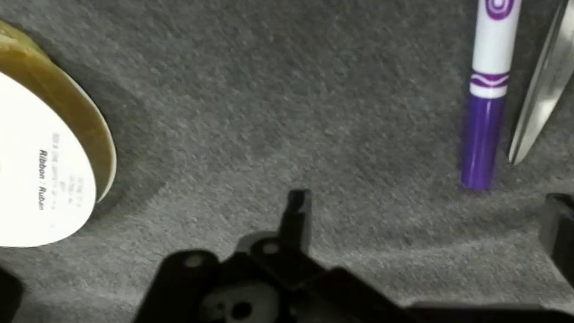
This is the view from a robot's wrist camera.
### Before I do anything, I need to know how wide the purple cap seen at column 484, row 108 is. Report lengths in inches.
Around 0.6in.

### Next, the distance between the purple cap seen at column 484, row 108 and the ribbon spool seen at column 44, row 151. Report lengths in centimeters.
Around 18.5cm.

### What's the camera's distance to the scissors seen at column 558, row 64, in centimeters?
Around 17.5cm.

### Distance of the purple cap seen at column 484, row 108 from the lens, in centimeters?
Around 18.1cm.

